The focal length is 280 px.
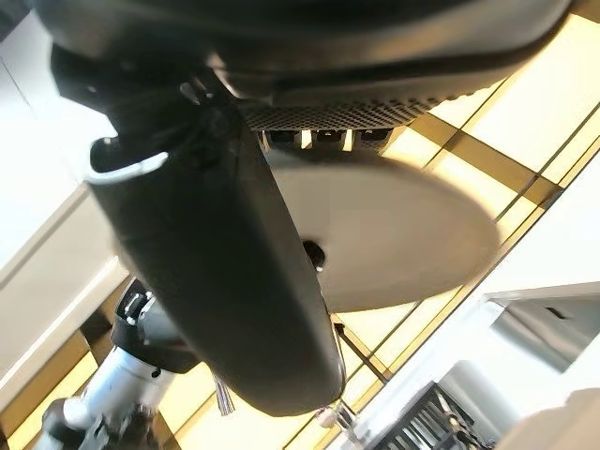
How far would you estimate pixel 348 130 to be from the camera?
0.101 metres

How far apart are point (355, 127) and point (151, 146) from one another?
65 mm

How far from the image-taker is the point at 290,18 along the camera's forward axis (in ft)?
0.149

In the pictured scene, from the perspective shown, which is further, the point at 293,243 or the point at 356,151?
the point at 356,151

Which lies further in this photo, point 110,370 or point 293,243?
point 110,370

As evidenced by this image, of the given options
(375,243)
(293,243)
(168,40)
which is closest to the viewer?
(168,40)

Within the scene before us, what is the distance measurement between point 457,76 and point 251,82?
0.045m

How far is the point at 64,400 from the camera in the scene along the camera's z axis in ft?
0.643

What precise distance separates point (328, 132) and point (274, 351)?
0.078m

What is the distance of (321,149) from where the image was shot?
0.362ft

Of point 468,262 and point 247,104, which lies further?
point 468,262

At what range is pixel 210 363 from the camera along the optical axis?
71 millimetres

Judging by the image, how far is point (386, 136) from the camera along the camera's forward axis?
0.104 meters

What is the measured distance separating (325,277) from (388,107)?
11.1cm

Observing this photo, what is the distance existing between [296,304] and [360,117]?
0.184 ft

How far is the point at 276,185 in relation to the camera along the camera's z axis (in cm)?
7.2

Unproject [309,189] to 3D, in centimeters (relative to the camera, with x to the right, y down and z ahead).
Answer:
(0.5, -2.0, 12.2)

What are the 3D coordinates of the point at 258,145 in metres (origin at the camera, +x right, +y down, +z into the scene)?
(-0.009, -0.021, 0.066)

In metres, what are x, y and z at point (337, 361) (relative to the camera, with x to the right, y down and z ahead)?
(0.012, 0.038, 0.085)

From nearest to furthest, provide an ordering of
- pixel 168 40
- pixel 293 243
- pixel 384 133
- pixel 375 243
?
pixel 168 40 < pixel 293 243 < pixel 384 133 < pixel 375 243

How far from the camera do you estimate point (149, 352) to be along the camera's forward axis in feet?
0.631

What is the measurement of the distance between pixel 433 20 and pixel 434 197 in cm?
8.0

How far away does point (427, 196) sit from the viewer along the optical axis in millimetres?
117
